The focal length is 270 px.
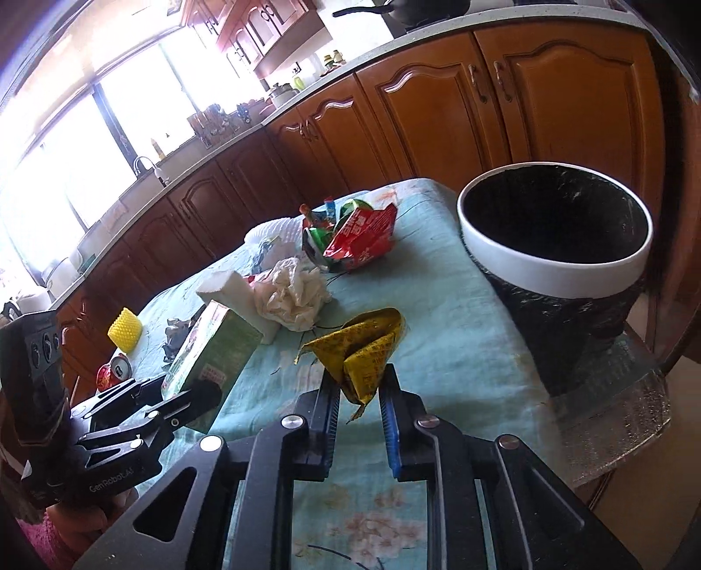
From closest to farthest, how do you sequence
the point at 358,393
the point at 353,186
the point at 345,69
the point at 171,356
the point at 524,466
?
the point at 524,466 < the point at 358,393 < the point at 171,356 < the point at 345,69 < the point at 353,186

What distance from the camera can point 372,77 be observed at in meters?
0.65

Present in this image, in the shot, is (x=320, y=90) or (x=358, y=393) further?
(x=320, y=90)

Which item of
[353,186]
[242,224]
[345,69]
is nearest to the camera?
[345,69]

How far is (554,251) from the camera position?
0.919 ft

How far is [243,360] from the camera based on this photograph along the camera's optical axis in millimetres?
166

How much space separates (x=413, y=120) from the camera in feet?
2.31

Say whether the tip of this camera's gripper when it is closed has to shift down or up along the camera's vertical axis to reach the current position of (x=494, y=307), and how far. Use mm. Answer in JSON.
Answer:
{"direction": "up", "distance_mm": 32}

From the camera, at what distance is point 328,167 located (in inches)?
48.02

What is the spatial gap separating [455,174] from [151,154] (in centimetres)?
197.4

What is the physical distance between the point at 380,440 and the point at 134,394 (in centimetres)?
18.4

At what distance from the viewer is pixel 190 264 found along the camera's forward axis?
1.34 m

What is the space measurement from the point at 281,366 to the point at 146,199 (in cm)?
196.0

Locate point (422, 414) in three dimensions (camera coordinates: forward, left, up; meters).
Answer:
(0.081, -0.022, -0.037)

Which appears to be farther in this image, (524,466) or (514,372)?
(514,372)

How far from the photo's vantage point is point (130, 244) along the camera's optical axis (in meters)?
1.08

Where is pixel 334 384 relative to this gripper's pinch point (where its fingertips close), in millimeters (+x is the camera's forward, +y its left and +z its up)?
(-29, 9, 4)

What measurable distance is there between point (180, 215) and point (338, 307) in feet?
4.79

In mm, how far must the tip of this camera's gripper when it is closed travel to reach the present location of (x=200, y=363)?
97

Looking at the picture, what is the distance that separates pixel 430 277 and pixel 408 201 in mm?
162

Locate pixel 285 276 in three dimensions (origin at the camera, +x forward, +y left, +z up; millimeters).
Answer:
(223, 60, 20)

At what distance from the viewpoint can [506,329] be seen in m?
0.16

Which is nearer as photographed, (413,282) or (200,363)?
(200,363)

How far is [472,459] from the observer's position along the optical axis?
0.06 m

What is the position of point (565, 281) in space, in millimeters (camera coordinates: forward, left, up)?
(138, -138, 13)

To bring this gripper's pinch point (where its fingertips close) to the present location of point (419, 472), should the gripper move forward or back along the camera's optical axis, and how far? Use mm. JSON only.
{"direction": "back", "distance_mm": 66}

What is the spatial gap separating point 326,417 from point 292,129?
144.7cm
